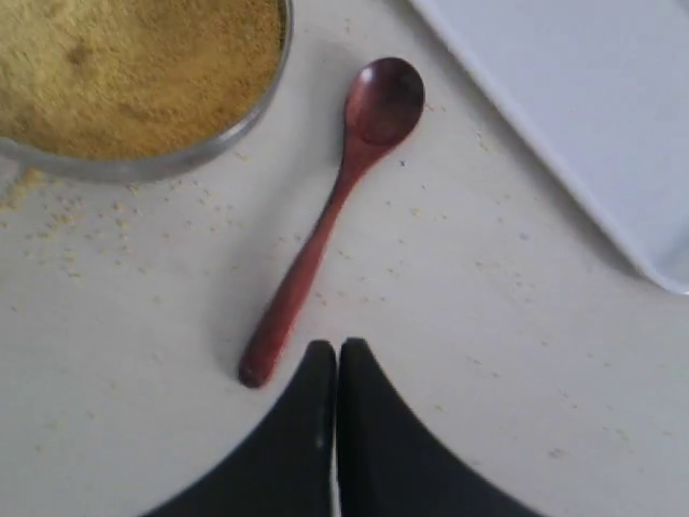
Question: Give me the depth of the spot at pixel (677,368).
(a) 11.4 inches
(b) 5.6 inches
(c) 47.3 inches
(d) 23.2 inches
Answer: (a)

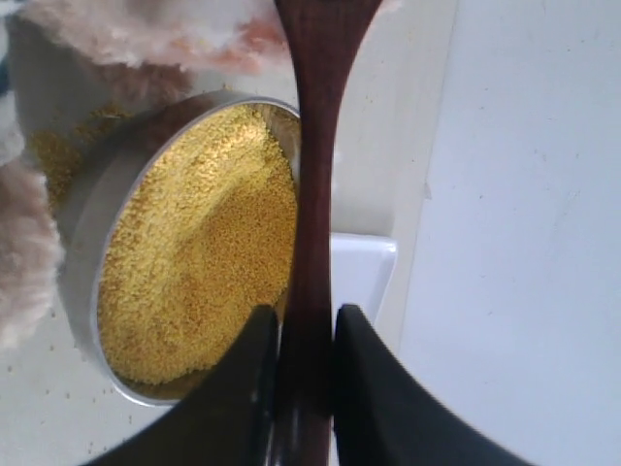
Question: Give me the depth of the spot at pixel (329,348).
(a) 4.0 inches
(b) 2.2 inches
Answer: (a)

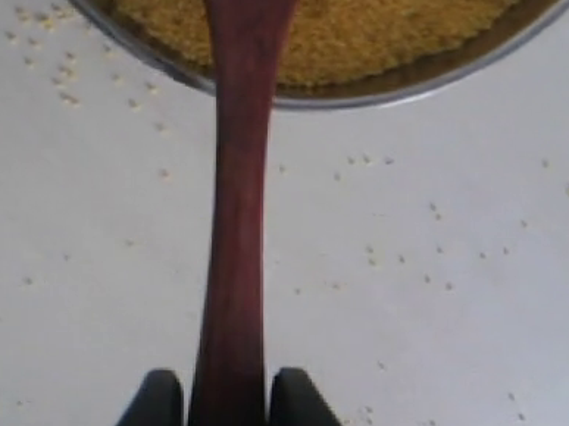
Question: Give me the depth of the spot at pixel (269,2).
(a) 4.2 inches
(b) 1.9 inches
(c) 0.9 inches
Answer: (a)

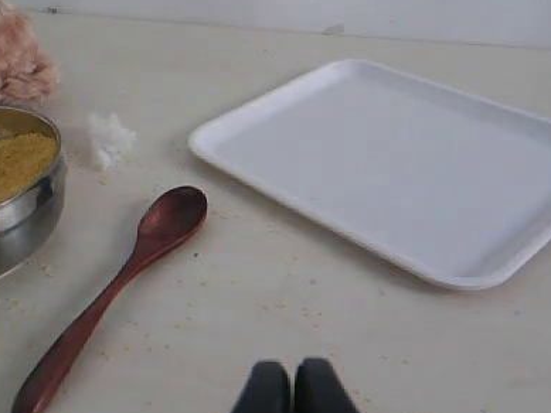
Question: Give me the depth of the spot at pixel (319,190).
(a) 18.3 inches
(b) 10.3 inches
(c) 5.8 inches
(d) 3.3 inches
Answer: (a)

